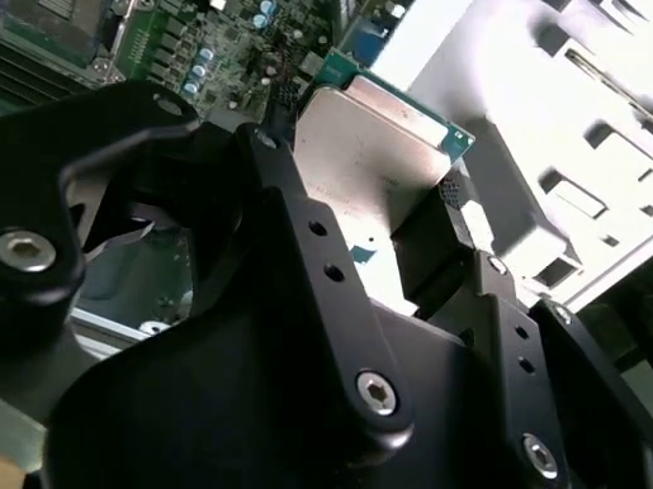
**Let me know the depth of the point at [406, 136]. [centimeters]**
14.6 cm.

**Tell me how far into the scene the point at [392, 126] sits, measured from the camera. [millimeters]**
144 mm.

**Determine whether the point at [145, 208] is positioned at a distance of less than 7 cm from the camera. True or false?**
False.

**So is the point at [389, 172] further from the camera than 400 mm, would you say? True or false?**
False.

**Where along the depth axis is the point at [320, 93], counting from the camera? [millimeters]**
139 mm.

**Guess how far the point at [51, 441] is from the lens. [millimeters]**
57 mm.

